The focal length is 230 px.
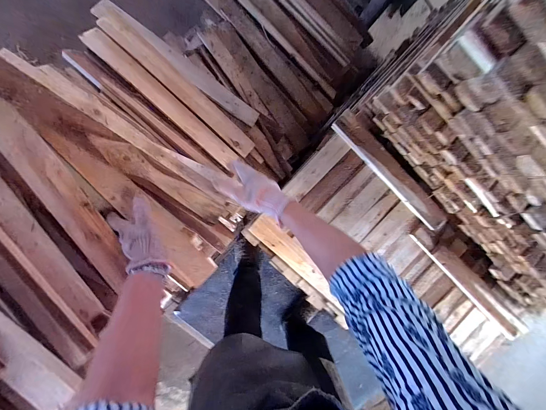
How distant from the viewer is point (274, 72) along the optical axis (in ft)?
2.75

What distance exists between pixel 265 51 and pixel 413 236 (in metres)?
0.81

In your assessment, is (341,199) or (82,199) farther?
(341,199)

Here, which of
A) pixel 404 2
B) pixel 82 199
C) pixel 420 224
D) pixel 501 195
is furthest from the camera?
pixel 404 2

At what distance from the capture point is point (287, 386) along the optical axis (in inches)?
19.54

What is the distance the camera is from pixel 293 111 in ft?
2.84

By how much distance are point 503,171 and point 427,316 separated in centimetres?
47.8

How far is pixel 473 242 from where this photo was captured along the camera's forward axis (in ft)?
2.58

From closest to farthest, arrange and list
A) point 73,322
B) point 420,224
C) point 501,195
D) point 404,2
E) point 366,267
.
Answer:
point 366,267 → point 73,322 → point 501,195 → point 420,224 → point 404,2

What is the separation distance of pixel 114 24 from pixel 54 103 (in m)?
0.32

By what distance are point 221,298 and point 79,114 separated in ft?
2.96

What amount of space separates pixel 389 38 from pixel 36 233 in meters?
2.46

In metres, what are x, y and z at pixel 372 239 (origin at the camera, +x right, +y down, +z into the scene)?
(0.327, 0.114, 0.764)

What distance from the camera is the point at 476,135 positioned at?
505 millimetres

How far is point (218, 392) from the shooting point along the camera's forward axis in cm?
47.9

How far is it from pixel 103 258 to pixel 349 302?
0.44 meters

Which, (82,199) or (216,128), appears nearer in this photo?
(82,199)

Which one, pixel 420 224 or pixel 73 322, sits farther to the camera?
pixel 420 224

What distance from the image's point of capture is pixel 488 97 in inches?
16.45

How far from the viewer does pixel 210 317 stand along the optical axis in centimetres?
109.4

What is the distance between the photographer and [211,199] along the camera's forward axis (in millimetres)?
543

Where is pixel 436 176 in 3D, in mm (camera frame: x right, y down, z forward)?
(494, -85, 703)

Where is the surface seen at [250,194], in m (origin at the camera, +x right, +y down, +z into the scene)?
(-0.041, -0.018, 0.428)
